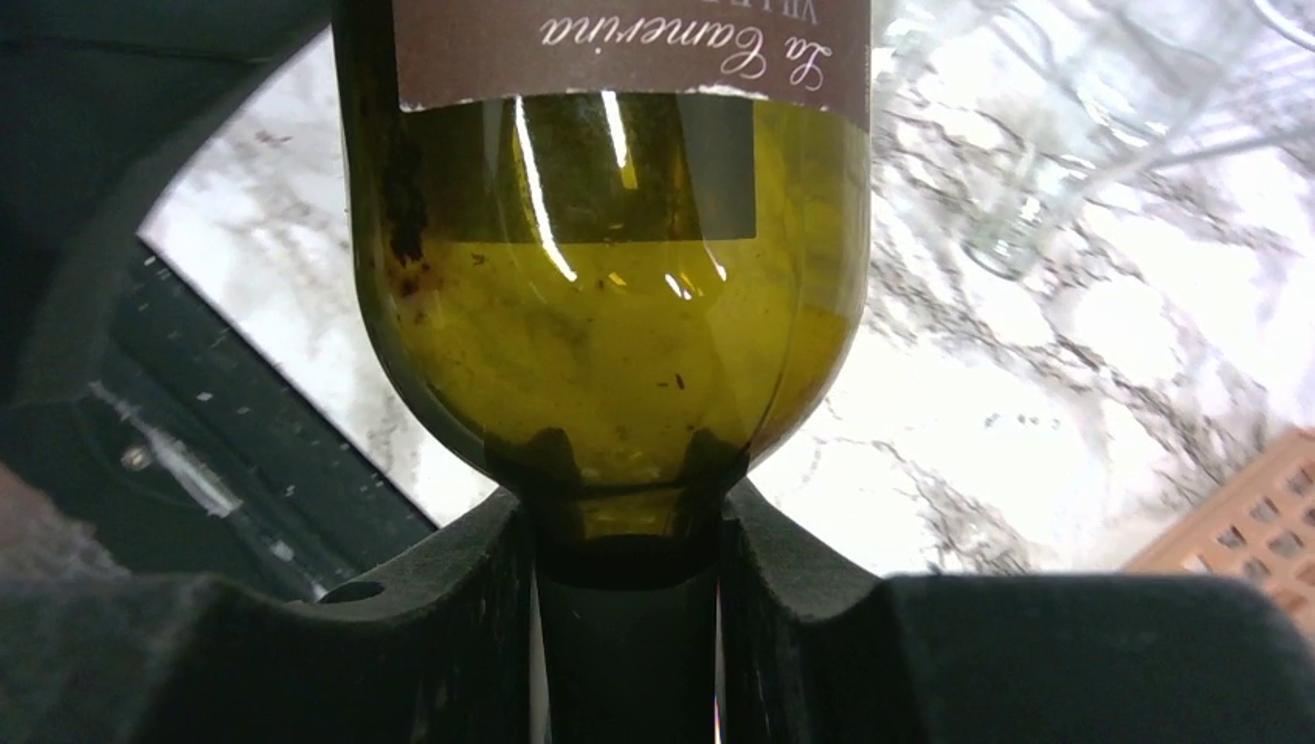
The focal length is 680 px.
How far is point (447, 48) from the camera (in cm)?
6.8
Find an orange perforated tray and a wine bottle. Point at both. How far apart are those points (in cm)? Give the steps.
Orange perforated tray: at (1244, 538), depth: about 33.8 cm
Wine bottle: at (610, 148), depth: about 6.8 cm
Offset across the image: about 32.0 cm
Depth offset = 33.8 - 6.8 = 27.0 cm
Total distance = sqrt(offset across the image^2 + depth offset^2) = sqrt(32.0^2 + 27.0^2) = 41.9 cm
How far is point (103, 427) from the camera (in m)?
0.322
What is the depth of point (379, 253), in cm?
7.8
